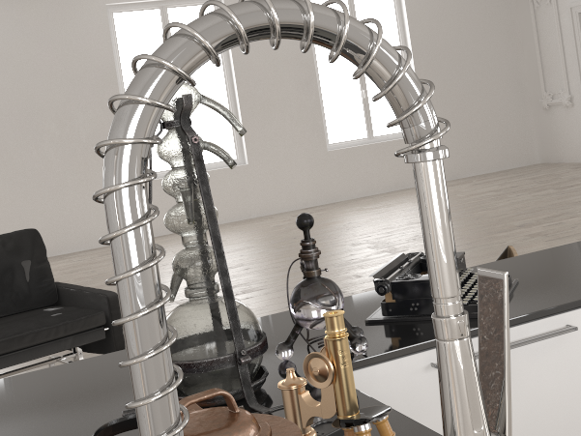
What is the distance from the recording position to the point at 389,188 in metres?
14.0

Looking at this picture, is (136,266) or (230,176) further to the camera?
(230,176)

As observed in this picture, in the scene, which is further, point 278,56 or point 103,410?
point 278,56

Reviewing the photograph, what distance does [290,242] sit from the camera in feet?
32.7

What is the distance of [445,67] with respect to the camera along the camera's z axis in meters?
14.2

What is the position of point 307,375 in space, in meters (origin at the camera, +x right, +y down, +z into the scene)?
(0.02, 0.18, 1.00)

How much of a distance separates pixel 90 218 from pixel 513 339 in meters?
10.8

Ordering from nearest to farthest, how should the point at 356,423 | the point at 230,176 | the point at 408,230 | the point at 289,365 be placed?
the point at 356,423 < the point at 289,365 < the point at 408,230 < the point at 230,176

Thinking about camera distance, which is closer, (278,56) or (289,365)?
(289,365)

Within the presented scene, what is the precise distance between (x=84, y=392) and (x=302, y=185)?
11.6 metres

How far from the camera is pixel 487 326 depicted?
0.46 metres

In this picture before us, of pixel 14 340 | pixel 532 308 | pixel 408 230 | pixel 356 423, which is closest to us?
pixel 356 423

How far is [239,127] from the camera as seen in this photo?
66.9 inches

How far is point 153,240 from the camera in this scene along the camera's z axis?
38cm

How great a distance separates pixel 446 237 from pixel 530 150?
49.7 feet

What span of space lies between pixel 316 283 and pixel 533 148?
13.9 metres

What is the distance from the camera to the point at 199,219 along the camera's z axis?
5.36 ft

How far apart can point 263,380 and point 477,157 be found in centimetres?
1335

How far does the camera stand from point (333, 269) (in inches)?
309

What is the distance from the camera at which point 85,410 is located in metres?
1.75

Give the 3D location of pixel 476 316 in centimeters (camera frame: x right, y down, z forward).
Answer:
(43, 23, 200)

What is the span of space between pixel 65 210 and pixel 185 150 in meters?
10.9

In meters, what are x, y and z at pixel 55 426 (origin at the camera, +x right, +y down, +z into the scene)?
(-0.45, 0.40, 1.68)
